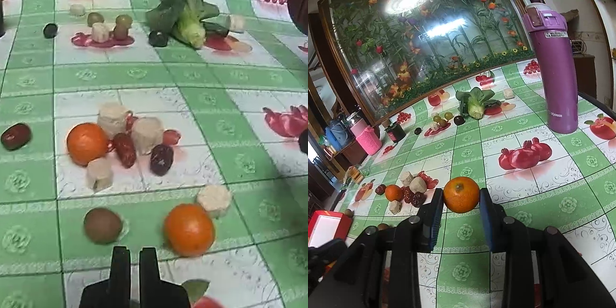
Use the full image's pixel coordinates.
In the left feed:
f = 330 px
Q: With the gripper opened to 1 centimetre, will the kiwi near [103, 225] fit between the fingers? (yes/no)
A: no
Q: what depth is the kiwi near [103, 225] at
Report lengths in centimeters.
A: 20.4 centimetres
